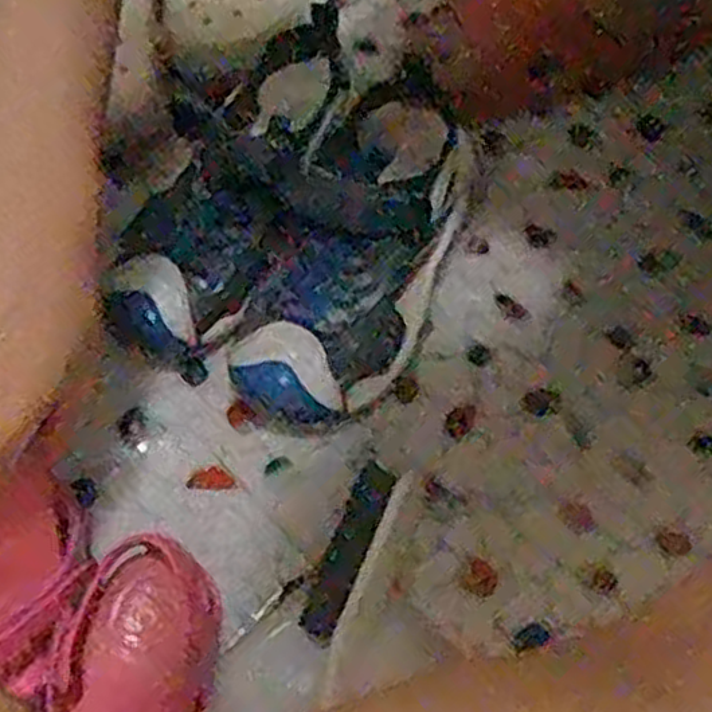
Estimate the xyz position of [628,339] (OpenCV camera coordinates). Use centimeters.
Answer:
(16.2, -1.0, 54.0)

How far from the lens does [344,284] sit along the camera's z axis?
0.514m

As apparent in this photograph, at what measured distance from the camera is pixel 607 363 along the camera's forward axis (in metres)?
0.536

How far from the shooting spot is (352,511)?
19.86 inches

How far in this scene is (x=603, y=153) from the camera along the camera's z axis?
57.2 centimetres

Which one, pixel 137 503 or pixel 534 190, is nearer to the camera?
pixel 137 503

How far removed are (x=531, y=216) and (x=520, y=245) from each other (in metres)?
0.020

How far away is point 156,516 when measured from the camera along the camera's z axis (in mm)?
498

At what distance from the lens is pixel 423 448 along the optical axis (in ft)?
1.709

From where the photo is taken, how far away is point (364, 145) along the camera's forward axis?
54.0 centimetres

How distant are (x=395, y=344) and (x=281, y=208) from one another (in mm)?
102

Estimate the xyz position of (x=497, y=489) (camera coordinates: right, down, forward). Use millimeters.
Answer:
(80, 75, 512)

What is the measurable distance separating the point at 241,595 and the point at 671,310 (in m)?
0.297

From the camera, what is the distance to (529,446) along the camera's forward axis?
52.1 centimetres

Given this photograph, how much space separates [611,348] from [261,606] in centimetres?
25.0

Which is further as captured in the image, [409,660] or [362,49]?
[362,49]

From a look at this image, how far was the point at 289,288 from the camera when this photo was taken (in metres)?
0.515

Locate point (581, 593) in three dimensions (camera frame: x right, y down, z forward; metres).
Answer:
(0.118, 0.124, 0.477)

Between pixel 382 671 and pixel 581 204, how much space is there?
30.3cm

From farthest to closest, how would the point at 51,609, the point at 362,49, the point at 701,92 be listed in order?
the point at 362,49
the point at 701,92
the point at 51,609

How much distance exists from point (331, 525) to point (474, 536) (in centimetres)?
7.9

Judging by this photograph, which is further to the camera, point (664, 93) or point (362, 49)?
point (362, 49)

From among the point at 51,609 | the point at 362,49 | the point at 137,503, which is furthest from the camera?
the point at 362,49
